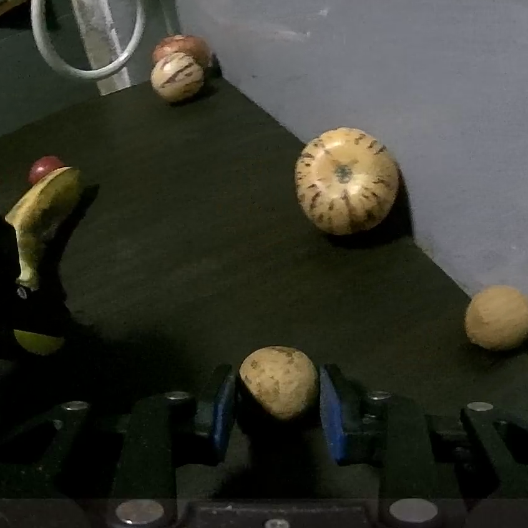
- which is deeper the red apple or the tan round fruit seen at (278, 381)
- The red apple
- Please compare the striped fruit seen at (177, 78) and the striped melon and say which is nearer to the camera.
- The striped melon
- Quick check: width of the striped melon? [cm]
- 5.2 centimeters
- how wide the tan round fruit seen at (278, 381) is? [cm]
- 2.6 centimeters
